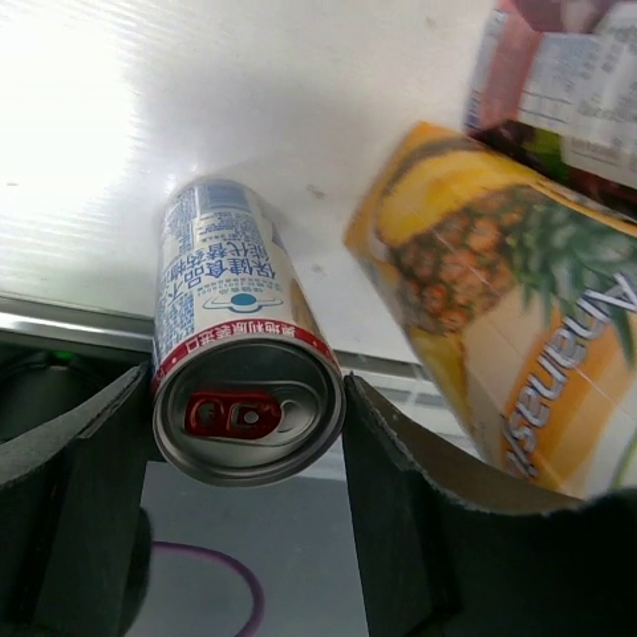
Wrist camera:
The can at pixel (248, 385) lies at roughly 5.2 in from the camera.
A grasp on the can at pixel (248, 385) requires a jaw opening of about 1.8 in.
